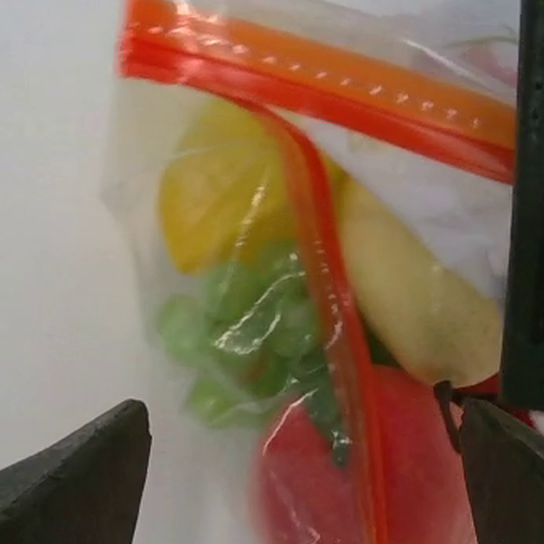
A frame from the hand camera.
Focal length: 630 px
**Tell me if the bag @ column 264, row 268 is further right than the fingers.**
no

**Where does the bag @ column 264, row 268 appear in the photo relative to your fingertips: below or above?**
above

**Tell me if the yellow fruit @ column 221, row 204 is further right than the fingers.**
no

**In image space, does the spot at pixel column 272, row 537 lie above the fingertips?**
no

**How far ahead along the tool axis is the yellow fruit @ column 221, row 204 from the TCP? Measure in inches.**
3 in

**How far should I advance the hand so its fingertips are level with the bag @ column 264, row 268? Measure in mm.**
66 mm

